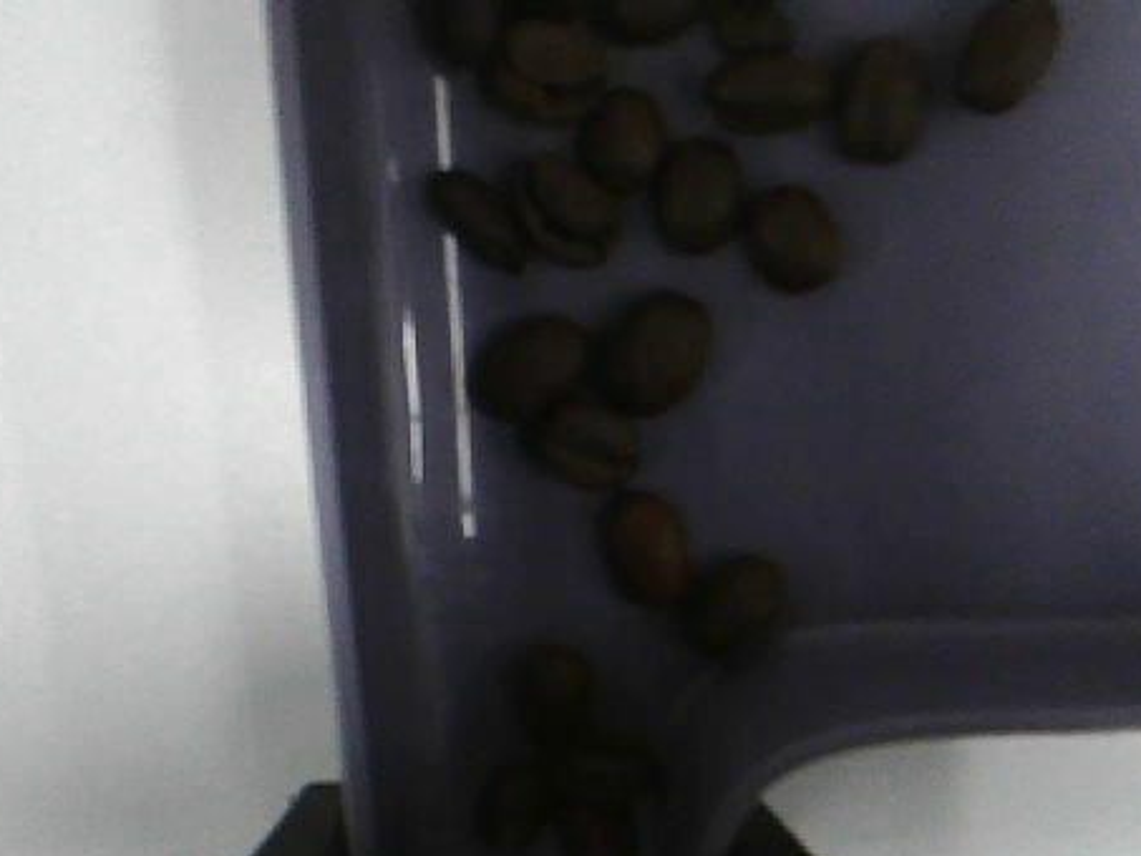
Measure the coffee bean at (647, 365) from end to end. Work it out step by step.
Real size: about 1.1 cm
Edge pixels: (619, 409), (692, 300)
Size in pixels = sqrt((692 - 619)^2 + (409 - 300)^2) = 131 px
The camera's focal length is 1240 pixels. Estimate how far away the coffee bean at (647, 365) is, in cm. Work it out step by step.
Depth = focal length * real size / size in pixels = 1240 * 1.1 / 131 = 10.4 cm
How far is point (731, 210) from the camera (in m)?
0.11
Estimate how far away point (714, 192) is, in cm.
10.6
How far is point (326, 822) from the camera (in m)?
0.11
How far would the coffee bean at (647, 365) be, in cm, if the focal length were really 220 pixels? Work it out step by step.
Depth = focal length * real size / size in pixels = 220 * 1.1 / 131 = 1.8 cm
